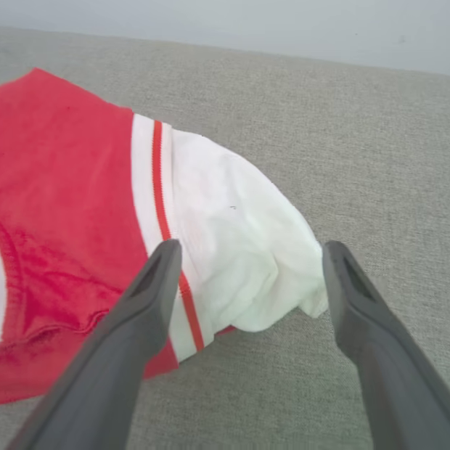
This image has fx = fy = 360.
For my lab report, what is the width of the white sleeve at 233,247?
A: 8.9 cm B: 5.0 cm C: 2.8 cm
B: 5.0 cm
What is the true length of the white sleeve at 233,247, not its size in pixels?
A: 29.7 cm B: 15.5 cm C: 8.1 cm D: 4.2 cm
C: 8.1 cm
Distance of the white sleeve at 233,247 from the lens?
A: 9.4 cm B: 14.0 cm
B: 14.0 cm
